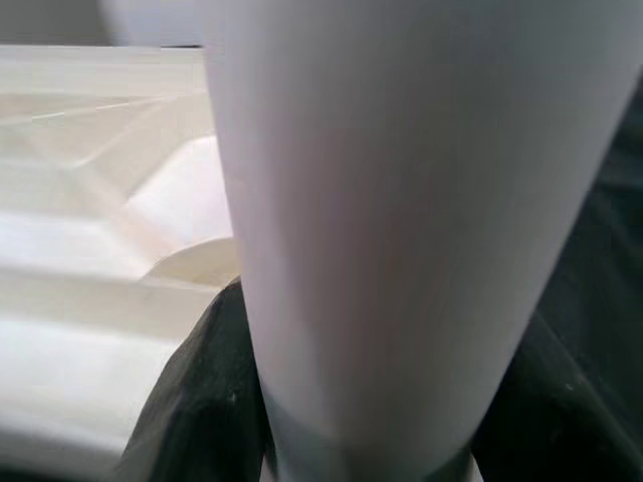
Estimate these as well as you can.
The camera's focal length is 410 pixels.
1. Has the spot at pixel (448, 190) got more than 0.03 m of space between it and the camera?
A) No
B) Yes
B
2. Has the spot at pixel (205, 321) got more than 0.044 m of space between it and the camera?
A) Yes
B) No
A
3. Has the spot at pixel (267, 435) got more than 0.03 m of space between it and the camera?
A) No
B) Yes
B
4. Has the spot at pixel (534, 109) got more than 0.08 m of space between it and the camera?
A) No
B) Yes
A
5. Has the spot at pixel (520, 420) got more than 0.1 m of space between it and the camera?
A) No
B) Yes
A
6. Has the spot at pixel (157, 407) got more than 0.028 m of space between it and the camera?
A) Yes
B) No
A
